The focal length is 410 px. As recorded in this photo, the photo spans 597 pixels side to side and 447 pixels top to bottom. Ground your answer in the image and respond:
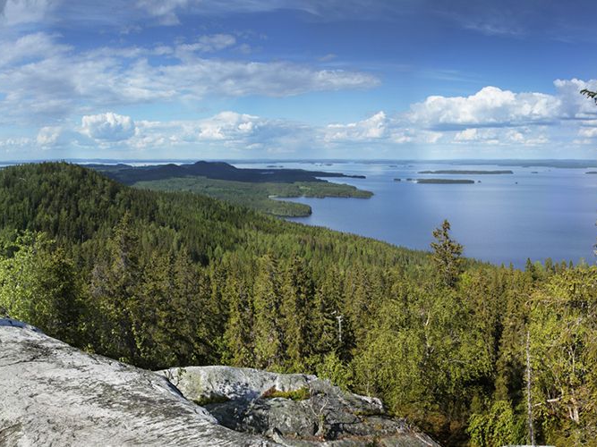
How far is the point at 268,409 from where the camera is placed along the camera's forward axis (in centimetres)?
1326

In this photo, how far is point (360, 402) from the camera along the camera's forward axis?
16633 millimetres

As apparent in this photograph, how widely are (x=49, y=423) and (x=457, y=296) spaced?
3084cm

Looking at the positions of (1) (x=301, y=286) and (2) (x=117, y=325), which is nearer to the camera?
(2) (x=117, y=325)

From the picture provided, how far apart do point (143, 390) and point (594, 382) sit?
35.5ft

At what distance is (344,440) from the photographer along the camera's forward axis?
13.0m

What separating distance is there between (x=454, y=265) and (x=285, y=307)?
16.0 meters

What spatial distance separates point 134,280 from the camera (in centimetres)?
2725

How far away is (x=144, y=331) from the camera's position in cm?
2718

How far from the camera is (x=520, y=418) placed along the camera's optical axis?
75.4 feet

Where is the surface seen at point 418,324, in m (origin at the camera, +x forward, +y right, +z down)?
(26.76, 7.70, 6.49)

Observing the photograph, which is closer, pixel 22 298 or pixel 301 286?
pixel 22 298

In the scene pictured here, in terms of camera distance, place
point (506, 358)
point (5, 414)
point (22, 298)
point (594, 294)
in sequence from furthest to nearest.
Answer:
point (506, 358)
point (22, 298)
point (594, 294)
point (5, 414)

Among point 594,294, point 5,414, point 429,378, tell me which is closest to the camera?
point 5,414

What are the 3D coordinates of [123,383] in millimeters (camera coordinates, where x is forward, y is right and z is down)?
(6413, -2758, 2528)

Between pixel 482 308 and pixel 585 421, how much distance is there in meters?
35.5

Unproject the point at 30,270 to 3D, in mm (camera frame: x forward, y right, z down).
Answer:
(21522, -14200, 2505)

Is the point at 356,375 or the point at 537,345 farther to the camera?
the point at 356,375

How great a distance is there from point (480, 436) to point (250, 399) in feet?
48.5

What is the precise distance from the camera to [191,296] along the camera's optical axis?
48.0 metres

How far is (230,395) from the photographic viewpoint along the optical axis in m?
14.2

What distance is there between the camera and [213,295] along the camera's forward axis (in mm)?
56848

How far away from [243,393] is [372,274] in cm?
5959
